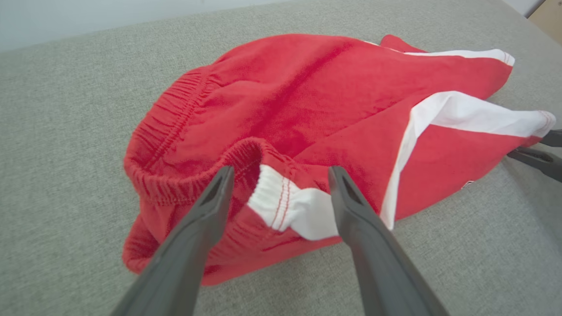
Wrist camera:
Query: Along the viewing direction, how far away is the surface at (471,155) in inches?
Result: Around 6.4in
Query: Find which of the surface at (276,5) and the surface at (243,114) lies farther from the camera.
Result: The surface at (276,5)
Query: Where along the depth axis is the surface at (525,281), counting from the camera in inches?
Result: Around 6.2in
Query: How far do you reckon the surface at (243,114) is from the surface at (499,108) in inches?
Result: Around 7.3in
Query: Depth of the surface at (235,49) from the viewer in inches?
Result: Around 6.0in
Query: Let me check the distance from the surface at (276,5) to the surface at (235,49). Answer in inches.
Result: Around 6.1in
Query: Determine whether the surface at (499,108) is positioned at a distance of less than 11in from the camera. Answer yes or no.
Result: Yes
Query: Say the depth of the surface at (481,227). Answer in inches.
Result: Around 6.5in
